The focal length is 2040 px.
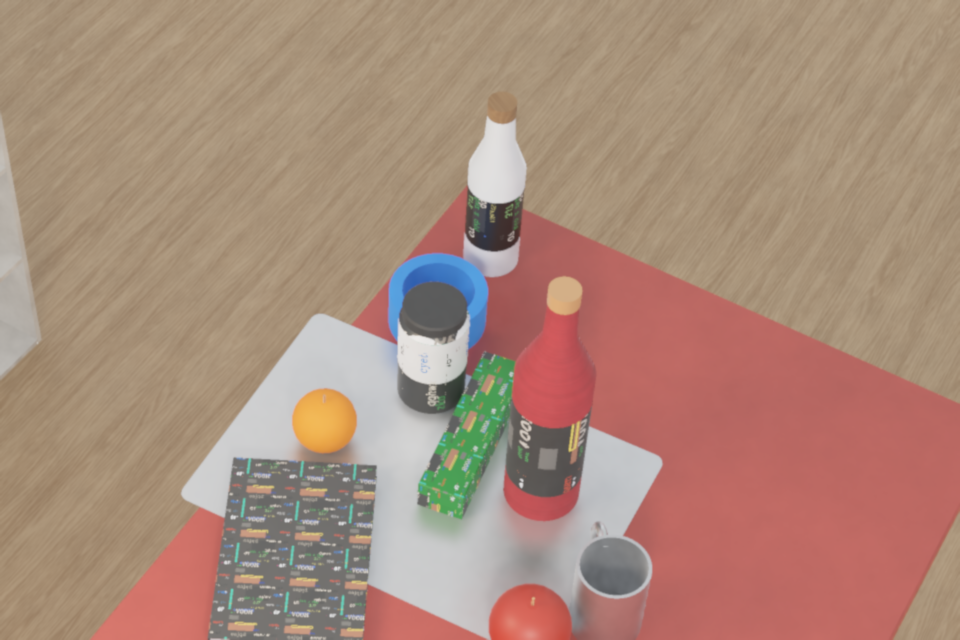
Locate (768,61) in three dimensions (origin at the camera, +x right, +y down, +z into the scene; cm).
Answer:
(53.6, -48.0, 379.1)

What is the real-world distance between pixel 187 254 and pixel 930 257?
4.137ft

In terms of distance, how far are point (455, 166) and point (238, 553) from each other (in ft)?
5.64

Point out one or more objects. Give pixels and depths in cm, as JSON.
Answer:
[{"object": "box", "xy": [469, 438], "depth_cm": 201.9}, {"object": "bottle", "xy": [550, 412], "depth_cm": 187.0}]

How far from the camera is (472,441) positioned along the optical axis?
2016 millimetres

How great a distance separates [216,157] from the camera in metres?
3.56

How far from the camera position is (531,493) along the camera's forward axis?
6.464ft

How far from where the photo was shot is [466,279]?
2.15 metres

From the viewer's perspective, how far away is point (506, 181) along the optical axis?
6.896ft

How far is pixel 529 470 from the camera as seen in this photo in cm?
194.5

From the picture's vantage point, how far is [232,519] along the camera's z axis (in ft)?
6.44

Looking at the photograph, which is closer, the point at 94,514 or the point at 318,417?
the point at 318,417

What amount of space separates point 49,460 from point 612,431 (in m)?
1.31

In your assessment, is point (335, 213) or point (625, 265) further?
point (335, 213)

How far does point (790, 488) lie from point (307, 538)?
1.595 ft

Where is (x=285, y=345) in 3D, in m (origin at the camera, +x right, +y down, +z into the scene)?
(-0.314, 0.041, 3.291)

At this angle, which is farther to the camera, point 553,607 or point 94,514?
point 94,514

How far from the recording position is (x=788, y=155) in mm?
3631
